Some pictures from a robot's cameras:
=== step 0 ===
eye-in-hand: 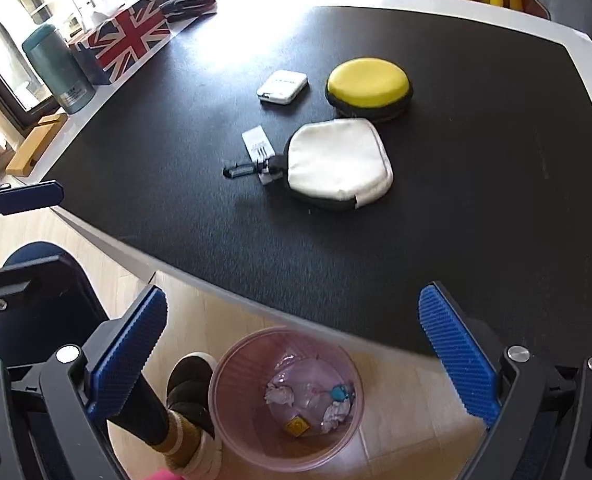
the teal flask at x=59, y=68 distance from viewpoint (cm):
33.6
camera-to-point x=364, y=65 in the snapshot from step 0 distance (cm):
25.7
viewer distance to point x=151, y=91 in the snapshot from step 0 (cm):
36.6
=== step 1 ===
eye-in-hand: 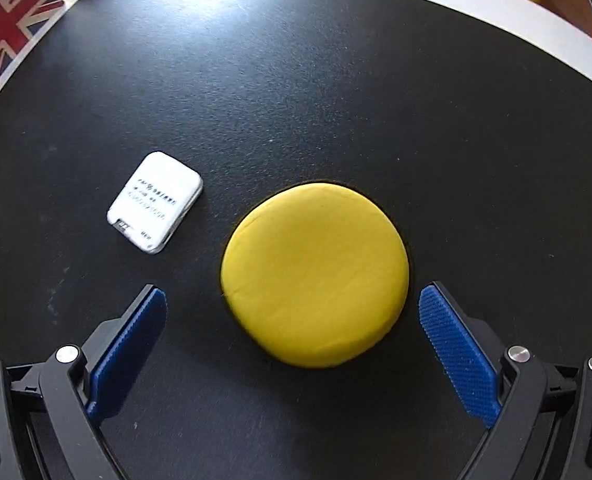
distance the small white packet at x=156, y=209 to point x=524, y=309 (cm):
19.4
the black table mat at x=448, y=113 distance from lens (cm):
16.2
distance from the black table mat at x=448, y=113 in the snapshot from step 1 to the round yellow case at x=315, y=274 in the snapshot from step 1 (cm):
12.7
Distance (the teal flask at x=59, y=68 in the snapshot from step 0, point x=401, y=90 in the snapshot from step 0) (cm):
47.9
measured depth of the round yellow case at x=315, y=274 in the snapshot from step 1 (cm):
11.6
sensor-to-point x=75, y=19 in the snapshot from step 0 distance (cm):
182.4
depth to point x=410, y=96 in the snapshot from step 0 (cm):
24.5
